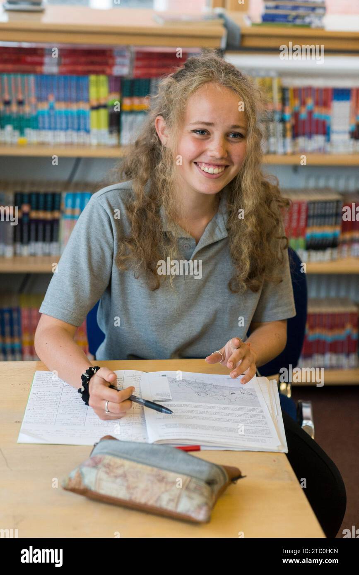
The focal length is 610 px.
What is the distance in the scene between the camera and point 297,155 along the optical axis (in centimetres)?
251

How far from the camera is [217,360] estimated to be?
1.21m

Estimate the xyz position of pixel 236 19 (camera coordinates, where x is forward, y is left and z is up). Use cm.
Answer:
(245, -23, 108)

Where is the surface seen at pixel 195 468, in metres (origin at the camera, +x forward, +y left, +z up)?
(0.83, -0.02, -0.25)

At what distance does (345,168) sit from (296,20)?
2.62 feet

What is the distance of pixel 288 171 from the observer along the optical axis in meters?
2.84

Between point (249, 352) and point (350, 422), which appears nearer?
point (249, 352)

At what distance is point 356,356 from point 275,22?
59.5 inches

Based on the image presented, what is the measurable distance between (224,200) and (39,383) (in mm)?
654

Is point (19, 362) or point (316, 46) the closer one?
point (19, 362)

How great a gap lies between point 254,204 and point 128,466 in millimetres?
839

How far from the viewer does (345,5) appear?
274 centimetres

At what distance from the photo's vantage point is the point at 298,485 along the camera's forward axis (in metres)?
0.90

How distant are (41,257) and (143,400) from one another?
5.33ft

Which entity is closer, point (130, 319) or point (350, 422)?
point (130, 319)

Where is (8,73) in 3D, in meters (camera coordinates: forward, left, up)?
(2.34, 0.66, 0.82)

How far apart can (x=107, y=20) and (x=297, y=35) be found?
2.38 feet

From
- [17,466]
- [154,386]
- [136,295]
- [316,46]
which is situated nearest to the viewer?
[17,466]

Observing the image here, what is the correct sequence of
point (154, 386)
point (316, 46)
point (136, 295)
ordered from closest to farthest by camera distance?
point (154, 386), point (136, 295), point (316, 46)

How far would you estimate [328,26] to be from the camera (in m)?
2.40

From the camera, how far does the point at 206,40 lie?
2.24 m

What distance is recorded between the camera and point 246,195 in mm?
1492

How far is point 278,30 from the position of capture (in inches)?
89.7
